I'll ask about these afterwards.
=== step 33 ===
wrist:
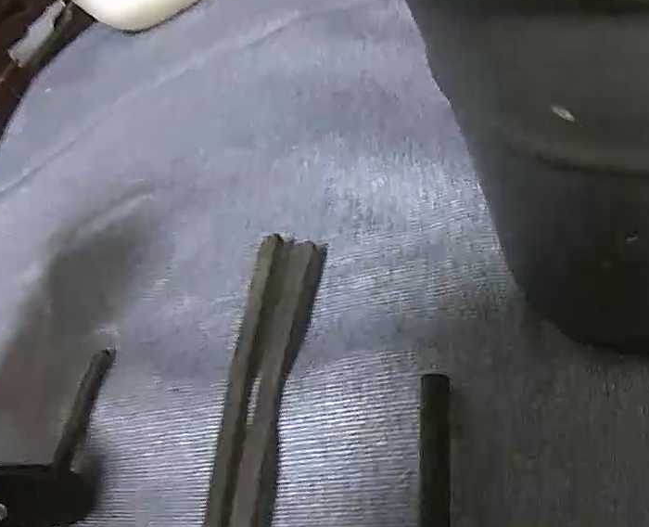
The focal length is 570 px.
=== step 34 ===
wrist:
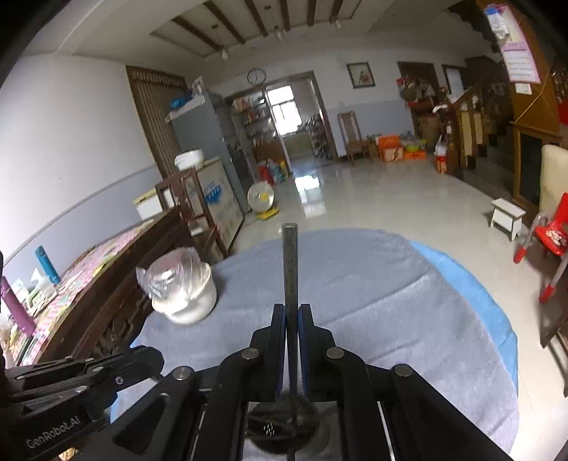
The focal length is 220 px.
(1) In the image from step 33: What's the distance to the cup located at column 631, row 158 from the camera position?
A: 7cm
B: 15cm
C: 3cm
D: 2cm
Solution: A
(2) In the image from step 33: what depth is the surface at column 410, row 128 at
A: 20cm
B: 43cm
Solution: A
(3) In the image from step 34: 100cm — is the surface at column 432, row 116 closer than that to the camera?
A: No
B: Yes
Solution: A
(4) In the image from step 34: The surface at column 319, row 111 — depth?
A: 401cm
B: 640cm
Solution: A
